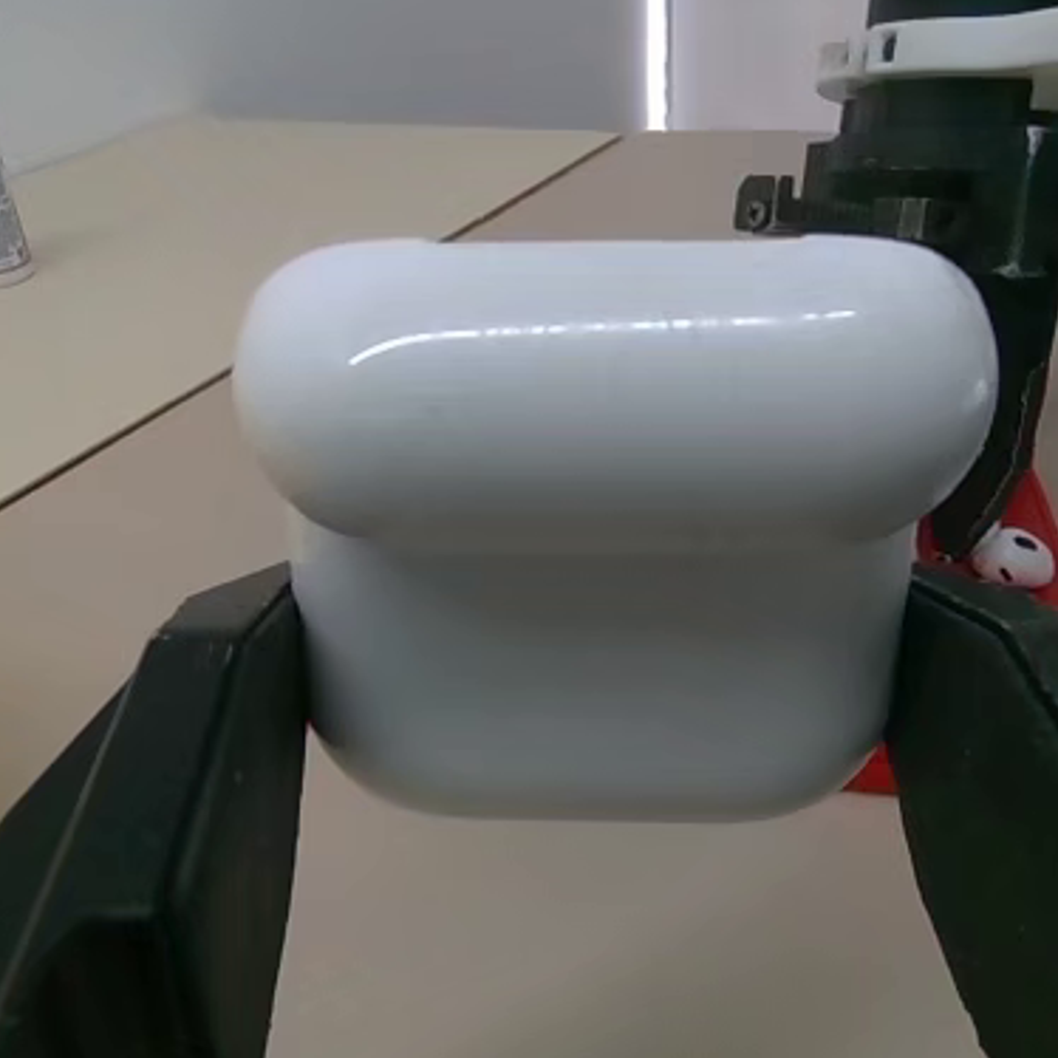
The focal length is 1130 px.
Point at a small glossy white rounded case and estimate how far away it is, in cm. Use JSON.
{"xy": [609, 487], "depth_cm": 7.5}
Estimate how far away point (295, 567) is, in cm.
9.1
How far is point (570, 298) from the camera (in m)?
0.076
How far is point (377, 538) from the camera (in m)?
0.081
